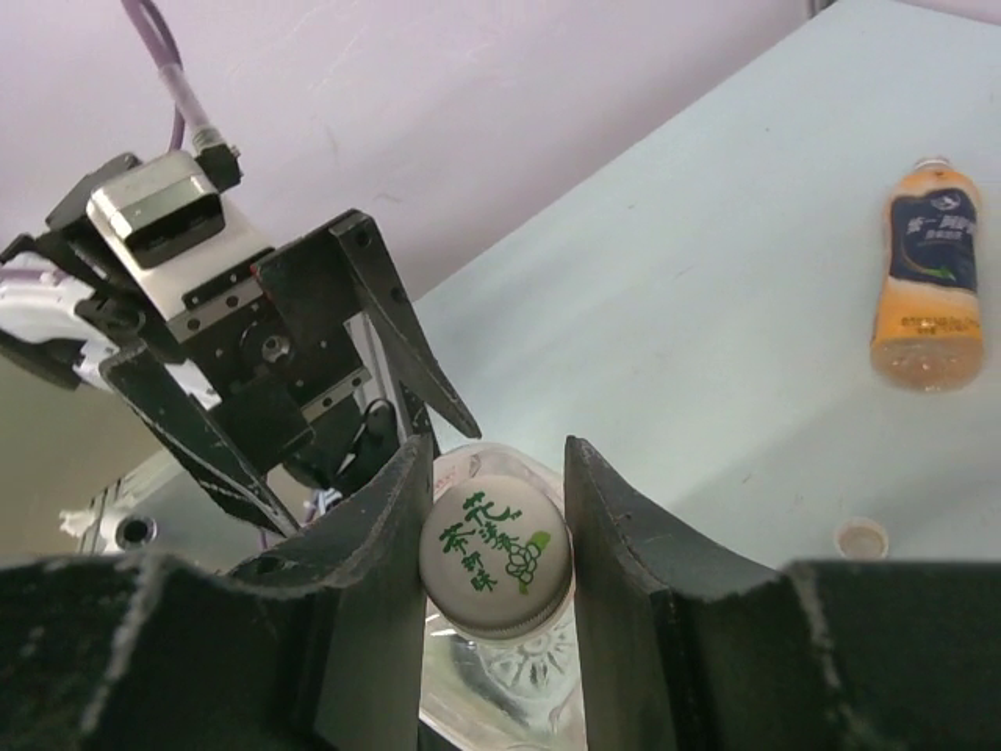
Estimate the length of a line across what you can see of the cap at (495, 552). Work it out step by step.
Physical size ≈ 3.0 cm
Edges: (495, 476), (495, 639)
Size in pixels = 639 − 476 = 163 px
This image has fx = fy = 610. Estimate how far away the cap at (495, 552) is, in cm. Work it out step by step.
Distance from the camera = focal length × physical size ÷ size in pixels = 610 × 3.0 ÷ 163 = 11.2 cm
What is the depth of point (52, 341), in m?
0.520
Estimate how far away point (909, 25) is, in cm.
65.9
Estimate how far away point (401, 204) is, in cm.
81.3
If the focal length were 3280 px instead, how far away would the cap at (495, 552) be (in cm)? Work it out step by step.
Distance from the camera = focal length × physical size ÷ size in pixels = 3280 × 3.0 ÷ 163 = 60.4 cm
